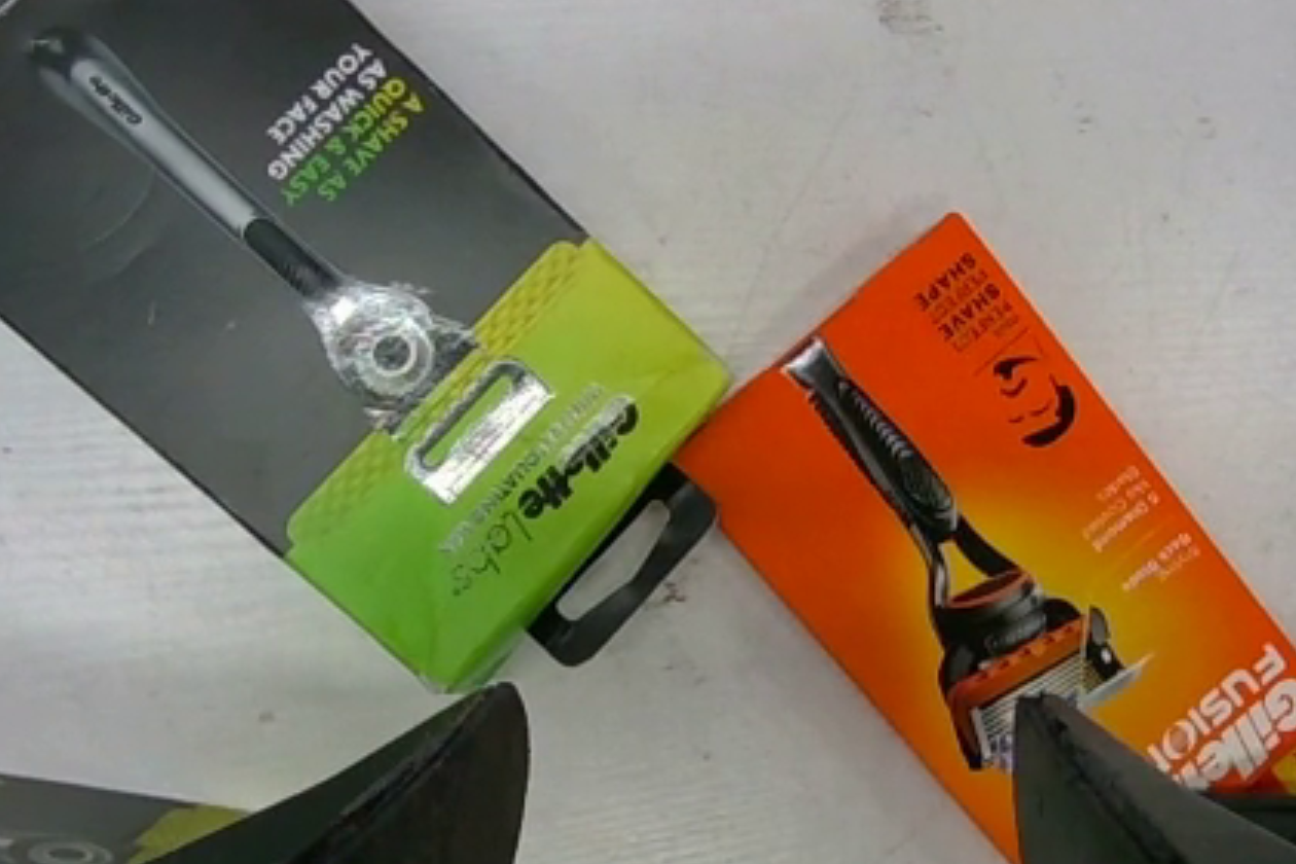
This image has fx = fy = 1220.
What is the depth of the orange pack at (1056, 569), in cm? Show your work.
Real size: about 9.7 cm
Opposite edges: (880, 705), (1166, 485)
Size in the image = sqrt((1166 - 880)^2 + (705 - 485)^2) = 361 px
Distance = focal length * real size / size in the image = 1220 * 9.7 / 361 = 32.8 cm
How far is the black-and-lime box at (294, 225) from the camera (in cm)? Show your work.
Real size: about 9.5 cm
Opposite edges: (115, 413), (431, 83)
Size in the image = sqrt((431 - 115)^2 + (413 - 83)^2) = 457 px
Distance = focal length * real size / size in the image = 1220 * 9.5 / 457 = 25.4 cm
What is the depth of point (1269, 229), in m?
0.355
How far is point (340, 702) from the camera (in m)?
0.311
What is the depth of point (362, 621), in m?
0.260
